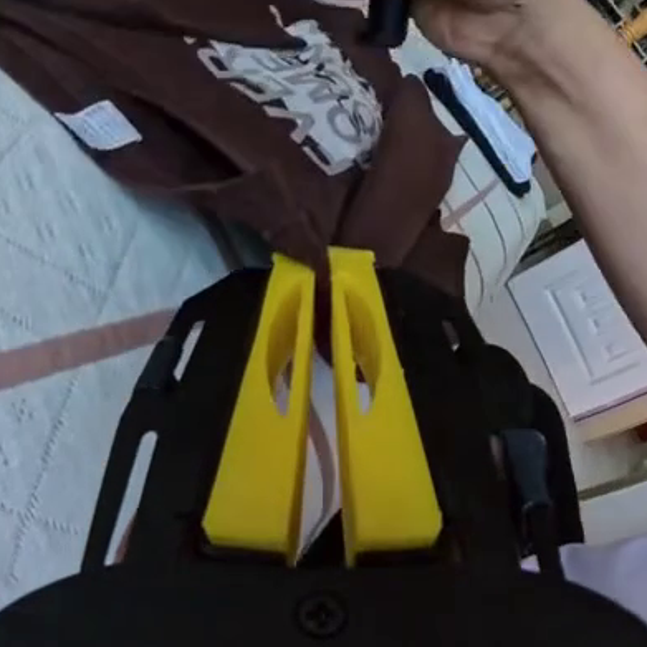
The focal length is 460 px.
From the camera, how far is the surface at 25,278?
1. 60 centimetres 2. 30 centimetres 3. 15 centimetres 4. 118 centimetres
3
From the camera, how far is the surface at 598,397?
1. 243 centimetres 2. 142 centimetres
1
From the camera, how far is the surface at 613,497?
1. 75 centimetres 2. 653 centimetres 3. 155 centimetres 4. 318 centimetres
3
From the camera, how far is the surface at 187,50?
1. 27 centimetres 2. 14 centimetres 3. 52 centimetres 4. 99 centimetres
1
